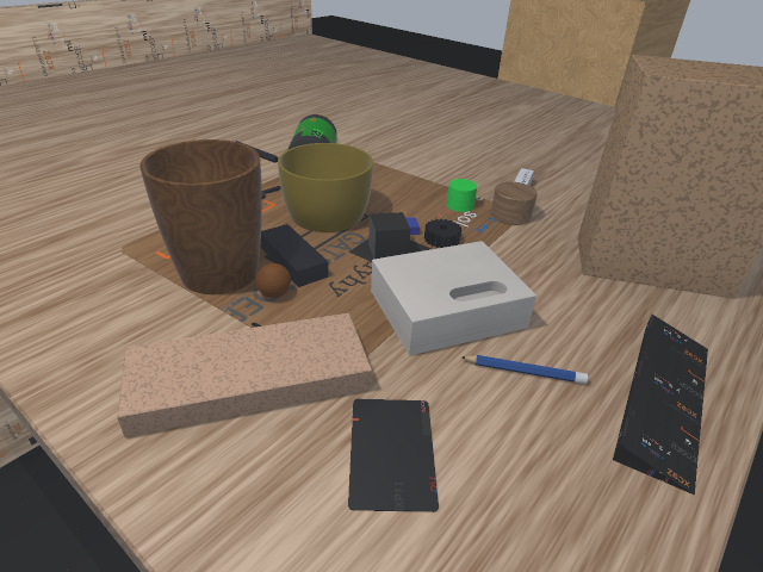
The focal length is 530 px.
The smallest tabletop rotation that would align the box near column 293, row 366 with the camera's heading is 71°.
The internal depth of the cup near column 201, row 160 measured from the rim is 0.104 metres.
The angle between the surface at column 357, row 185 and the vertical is 1°.
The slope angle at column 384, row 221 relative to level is 0°.
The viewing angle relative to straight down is 54°.
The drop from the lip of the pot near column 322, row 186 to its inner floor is 0.061 metres.
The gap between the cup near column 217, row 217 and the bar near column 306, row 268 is 0.013 metres.
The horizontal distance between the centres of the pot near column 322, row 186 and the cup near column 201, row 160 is 0.152 metres.
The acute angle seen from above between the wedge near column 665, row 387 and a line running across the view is 60°.
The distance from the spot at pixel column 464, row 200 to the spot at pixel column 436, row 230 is 0.081 metres.
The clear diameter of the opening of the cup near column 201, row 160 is 0.087 metres.
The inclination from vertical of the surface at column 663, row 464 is 72°.
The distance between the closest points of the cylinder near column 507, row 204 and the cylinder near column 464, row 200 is 0.020 metres.
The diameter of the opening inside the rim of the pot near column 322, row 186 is 0.095 metres.
